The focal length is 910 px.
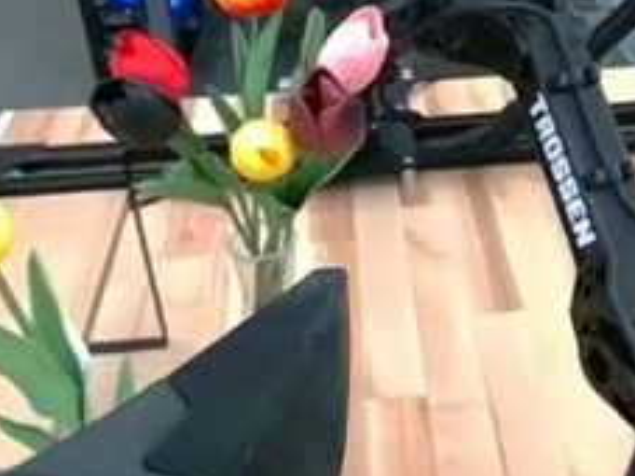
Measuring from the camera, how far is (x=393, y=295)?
767 mm

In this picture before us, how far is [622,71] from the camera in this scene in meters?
1.019

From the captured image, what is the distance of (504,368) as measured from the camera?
687mm

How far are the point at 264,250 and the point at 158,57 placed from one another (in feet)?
0.530

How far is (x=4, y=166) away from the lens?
94.9 centimetres

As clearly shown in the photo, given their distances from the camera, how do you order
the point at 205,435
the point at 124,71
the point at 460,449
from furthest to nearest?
the point at 460,449 > the point at 124,71 > the point at 205,435

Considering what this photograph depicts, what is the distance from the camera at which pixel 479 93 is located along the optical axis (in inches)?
39.12

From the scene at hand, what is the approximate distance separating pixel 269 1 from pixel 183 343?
300 mm

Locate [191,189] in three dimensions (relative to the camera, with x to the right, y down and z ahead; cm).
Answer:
(-6.8, -2.8, 50.9)

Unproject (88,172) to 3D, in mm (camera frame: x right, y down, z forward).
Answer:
(-226, -68, 936)

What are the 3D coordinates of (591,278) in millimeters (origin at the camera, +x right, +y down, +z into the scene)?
(156, 23, 504)

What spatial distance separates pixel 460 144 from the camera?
0.899 m

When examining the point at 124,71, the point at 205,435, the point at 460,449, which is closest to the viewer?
the point at 205,435

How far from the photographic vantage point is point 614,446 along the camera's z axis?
620 millimetres

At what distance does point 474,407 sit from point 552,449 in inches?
2.55

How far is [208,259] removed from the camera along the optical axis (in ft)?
2.721

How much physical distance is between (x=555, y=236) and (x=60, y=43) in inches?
101.67

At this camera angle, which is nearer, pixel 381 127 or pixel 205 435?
pixel 205 435

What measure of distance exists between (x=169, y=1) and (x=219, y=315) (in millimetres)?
1674

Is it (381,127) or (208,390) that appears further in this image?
(381,127)

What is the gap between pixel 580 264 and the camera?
1.673ft

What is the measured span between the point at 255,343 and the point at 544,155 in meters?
0.475
